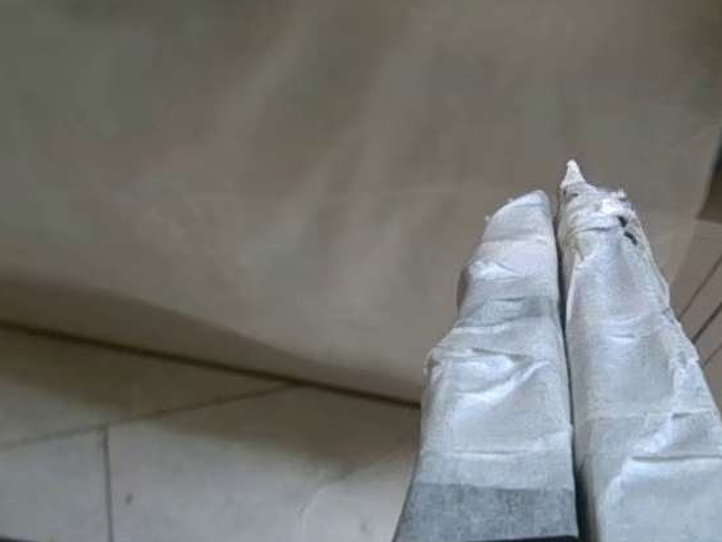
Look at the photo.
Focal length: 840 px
- How far from the camera would you say the spot at column 237, row 453 is? (in m) Round it. Use a full sentence.
- The spot at column 237, row 453 is at a depth of 0.76 meters.
- Please tell me the depth of the spot at column 686, row 138 as seen from the camera. (in m) Round it. Use a full sentence.
- The estimated depth of the spot at column 686, row 138 from the camera is 0.34 meters.
- In the actual world, the spot at column 560, row 60 is how far from the spot at column 377, row 56? (in m) Round it. Use a full sentence.
- Going straight from the spot at column 560, row 60 to the spot at column 377, row 56 covers 0.08 meters.
